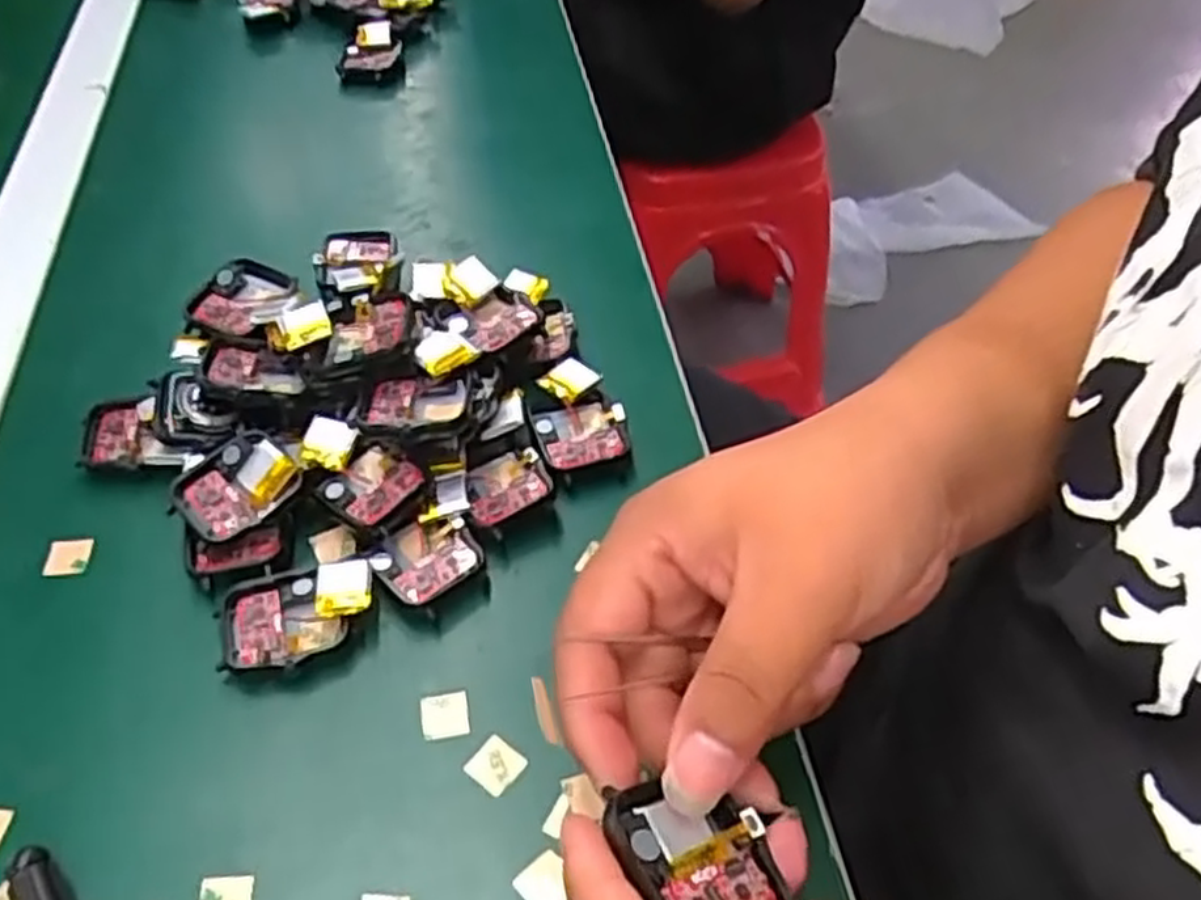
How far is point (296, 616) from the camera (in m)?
0.34
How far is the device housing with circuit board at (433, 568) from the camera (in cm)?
36.7
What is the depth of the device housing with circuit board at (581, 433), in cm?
40.7
